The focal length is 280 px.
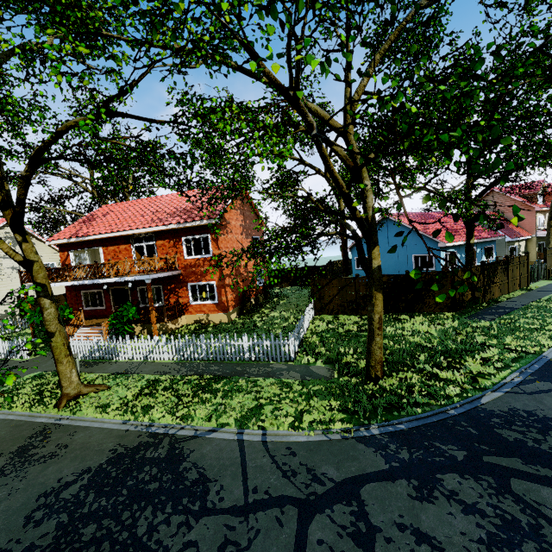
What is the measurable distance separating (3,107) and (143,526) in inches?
363

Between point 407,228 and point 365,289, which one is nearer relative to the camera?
point 365,289

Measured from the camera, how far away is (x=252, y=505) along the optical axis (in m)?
5.15

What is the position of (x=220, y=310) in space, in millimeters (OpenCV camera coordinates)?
(-3587, 2252, 17797)

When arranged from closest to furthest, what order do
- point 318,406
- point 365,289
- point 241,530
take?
point 241,530 → point 318,406 → point 365,289

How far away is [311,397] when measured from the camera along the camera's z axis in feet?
28.0

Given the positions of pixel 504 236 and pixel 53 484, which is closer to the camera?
pixel 53 484

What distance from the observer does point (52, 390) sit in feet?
35.5

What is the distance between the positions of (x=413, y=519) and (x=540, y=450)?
3.46 m

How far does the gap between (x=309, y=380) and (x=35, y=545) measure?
7.30m

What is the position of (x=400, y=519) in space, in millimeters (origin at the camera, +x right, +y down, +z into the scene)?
(2092, 4090, 4633)

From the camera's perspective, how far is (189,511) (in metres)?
5.17

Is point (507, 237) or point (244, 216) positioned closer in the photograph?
point (244, 216)

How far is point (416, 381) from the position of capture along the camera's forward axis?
28.9 feet

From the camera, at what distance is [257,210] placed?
80.7 feet

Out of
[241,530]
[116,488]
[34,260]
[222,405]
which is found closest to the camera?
[241,530]

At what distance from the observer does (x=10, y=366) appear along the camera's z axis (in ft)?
46.5

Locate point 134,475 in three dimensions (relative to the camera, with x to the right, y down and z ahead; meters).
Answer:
(-3.15, 4.46, 6.17)

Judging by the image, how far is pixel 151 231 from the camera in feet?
59.6

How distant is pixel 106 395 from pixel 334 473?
8.55 metres

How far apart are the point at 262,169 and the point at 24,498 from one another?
346 inches

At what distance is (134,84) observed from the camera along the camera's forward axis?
6.79 metres

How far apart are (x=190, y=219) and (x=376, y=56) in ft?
41.1
